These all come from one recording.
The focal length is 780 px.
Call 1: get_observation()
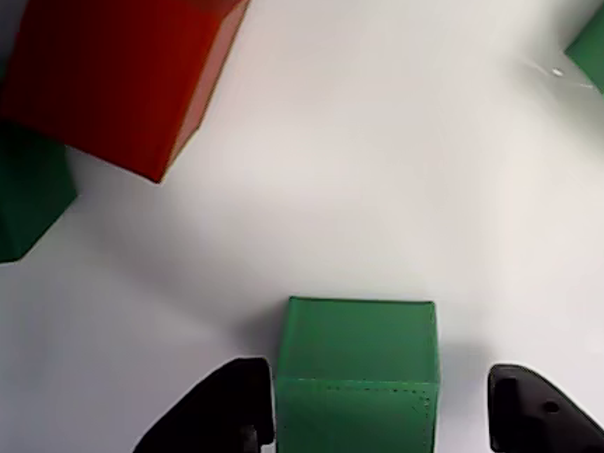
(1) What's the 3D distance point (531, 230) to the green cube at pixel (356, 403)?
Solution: ~3.3 centimeters
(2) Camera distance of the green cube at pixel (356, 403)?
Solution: ~9.6 centimeters
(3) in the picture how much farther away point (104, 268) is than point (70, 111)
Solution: ~3.3 centimeters
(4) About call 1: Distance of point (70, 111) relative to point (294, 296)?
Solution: ~4.5 centimeters
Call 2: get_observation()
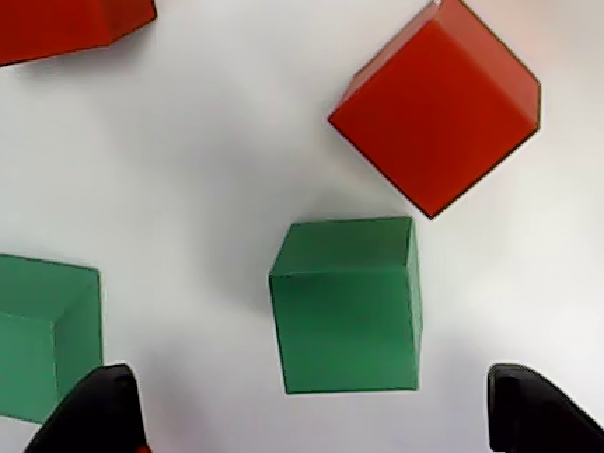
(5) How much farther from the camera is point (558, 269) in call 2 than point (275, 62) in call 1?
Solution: 2.3 centimeters
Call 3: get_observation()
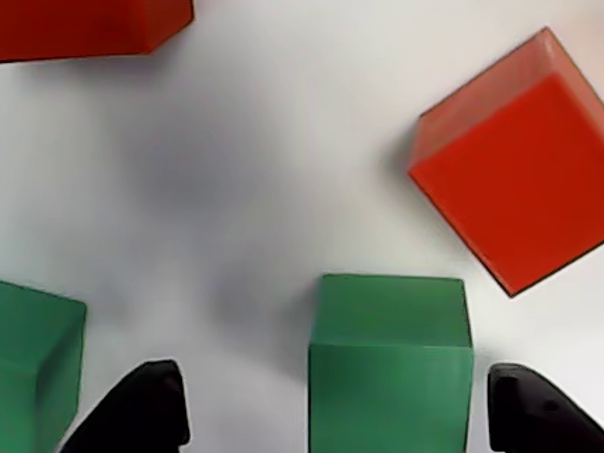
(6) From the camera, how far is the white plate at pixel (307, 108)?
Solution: ~9.7 centimeters
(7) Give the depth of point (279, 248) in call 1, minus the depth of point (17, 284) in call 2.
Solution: -2.3 centimeters
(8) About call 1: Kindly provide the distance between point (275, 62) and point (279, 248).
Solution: ~2.6 centimeters
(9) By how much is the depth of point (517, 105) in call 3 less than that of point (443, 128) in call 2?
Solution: 2.1 centimeters
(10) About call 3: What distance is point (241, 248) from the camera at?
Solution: ~10.6 centimeters
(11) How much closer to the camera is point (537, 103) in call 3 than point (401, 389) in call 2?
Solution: 3.5 centimeters
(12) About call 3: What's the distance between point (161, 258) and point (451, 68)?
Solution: ~4.8 centimeters
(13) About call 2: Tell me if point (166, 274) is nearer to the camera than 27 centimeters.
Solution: Yes
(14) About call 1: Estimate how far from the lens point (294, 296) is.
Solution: ~10.8 centimeters
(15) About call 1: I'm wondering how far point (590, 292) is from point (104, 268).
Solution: ~7.0 centimeters
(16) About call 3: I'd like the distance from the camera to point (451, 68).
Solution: ~9.2 centimeters
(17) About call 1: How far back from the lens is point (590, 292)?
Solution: ~10.3 centimeters
